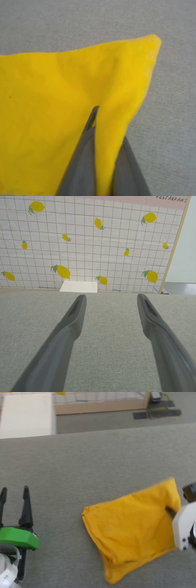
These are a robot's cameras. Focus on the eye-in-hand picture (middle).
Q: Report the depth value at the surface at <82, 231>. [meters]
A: ~0.737 meters
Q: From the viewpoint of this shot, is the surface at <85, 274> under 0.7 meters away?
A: No
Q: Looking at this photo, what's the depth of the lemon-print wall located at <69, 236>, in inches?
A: ~29.7 inches
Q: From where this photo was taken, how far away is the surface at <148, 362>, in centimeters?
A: ~20.6 centimeters
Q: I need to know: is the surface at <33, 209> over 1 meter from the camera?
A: No
